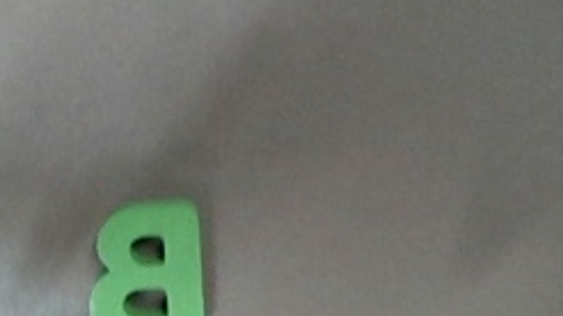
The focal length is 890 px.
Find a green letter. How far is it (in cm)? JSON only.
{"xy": [147, 305], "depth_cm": 19.9}
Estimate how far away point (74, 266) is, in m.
0.200
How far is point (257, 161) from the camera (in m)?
0.198
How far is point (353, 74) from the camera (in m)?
0.197
